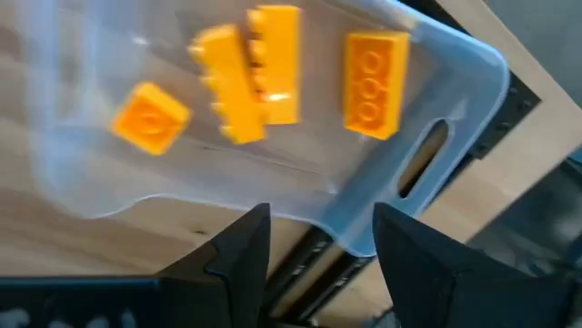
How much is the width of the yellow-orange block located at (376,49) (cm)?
3.8 centimetres
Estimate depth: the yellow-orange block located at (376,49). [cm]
17.7 centimetres
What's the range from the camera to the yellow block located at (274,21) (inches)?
6.0 inches
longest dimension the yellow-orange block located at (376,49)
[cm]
6.5 centimetres
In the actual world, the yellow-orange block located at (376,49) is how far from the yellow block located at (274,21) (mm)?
65 millimetres
